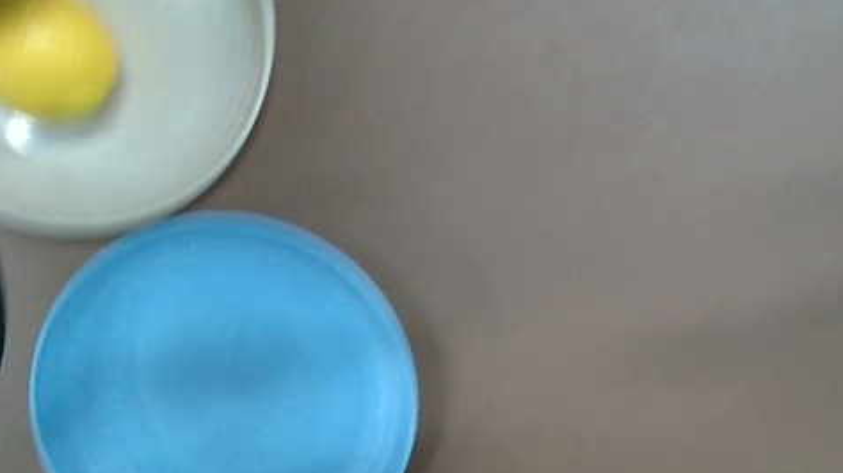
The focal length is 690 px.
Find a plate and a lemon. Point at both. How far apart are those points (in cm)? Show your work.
Plate: pixel (223, 368), depth ≈ 36.2 cm
Lemon: pixel (22, 34), depth ≈ 29.7 cm
Difference in the image plane ≈ 16.7 cm
Depth difference = 36.2 - 29.7 = 6.5 cm
Straight-line distance = √(difference in the image plane² + depth difference²) = √(16.7² + 6.5²) = 17.9 cm
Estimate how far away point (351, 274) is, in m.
0.35
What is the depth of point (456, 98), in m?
0.36
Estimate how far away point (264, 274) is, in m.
0.35
